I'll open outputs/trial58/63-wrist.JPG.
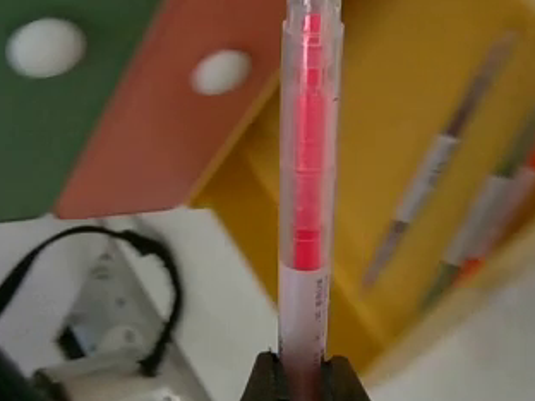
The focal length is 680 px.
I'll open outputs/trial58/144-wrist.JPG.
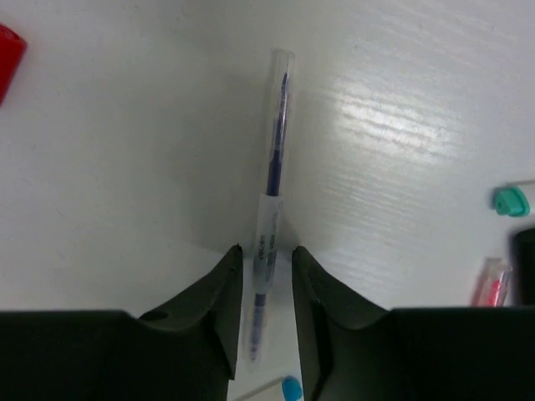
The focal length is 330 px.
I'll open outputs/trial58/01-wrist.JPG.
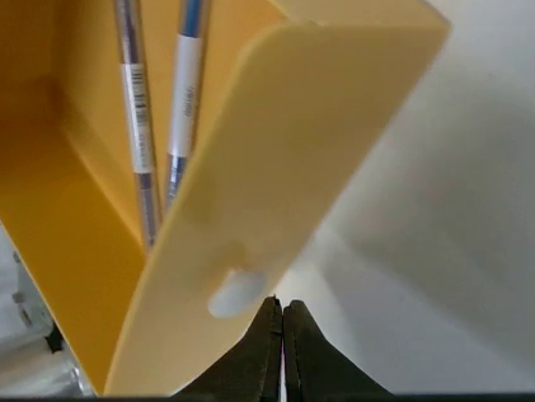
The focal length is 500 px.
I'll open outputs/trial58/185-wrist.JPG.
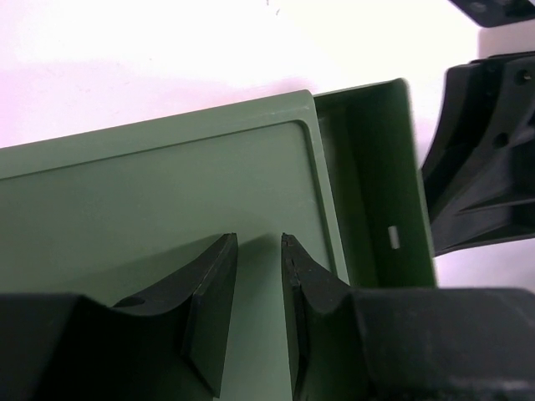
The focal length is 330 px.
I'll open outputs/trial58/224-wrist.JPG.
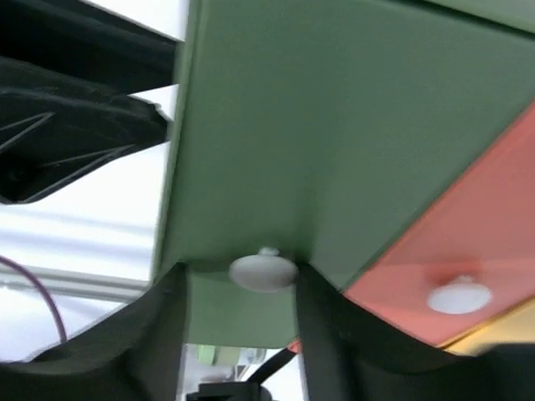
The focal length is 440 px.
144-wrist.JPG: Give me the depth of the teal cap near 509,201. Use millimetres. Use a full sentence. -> The depth of the teal cap near 509,201 is 129 millimetres.
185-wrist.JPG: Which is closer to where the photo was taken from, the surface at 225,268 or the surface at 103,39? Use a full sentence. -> Weighing the surface at 225,268 against the surface at 103,39 for camera distance, the nearer is the surface at 225,268.
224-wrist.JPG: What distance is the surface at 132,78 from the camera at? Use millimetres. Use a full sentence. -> The surface at 132,78 sits 157 millimetres from the camera.
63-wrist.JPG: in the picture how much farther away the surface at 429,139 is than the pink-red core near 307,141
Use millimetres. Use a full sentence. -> Compared with the pink-red core near 307,141, the surface at 429,139 is farther from the lens by 218 millimetres.
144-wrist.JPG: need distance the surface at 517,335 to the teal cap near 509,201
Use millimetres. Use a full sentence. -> The direct distance between the surface at 517,335 and the teal cap near 509,201 works out to 119 millimetres.
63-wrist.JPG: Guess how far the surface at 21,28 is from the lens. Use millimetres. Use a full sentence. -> The camera's distance to the surface at 21,28 comes out to 213 millimetres.
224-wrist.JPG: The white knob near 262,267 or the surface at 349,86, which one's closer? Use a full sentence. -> Measured from the camera, the closer of the surface at 349,86 and the white knob near 262,267 is the surface at 349,86.
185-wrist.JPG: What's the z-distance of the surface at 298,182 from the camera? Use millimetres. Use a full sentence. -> The surface at 298,182 lies at roughly 149 millimetres from the camera.
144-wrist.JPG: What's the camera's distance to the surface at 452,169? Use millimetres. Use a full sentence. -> The surface at 452,169 is at a depth of 130 millimetres.
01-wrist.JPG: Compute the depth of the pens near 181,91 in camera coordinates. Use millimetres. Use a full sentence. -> The camera sees the pens near 181,91 at a depth of 201 millimetres.
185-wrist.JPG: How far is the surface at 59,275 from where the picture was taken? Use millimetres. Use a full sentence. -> The depth of the surface at 59,275 is 130 millimetres.
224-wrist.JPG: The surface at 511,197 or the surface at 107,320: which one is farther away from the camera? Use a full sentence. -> Of the surface at 511,197 and the surface at 107,320, the one sitting further away is the surface at 511,197.
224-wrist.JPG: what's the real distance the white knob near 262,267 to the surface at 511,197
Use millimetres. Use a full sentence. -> Measured point to point, the white knob near 262,267 and the surface at 511,197 are 72 millimetres apart.
